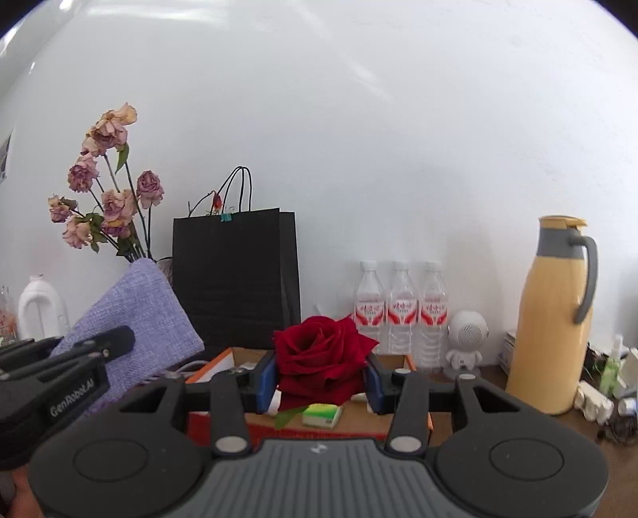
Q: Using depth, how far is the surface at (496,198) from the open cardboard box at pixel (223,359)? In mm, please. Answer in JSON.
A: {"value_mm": 620}
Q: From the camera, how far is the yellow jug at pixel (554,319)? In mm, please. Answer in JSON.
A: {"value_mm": 337}
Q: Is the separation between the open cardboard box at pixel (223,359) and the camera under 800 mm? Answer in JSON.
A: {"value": true}
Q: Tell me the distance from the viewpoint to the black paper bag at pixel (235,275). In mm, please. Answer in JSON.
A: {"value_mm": 532}
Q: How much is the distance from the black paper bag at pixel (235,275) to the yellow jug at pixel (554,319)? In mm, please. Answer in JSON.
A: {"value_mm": 544}
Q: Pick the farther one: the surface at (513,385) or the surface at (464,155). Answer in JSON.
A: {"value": "surface at (464,155)"}
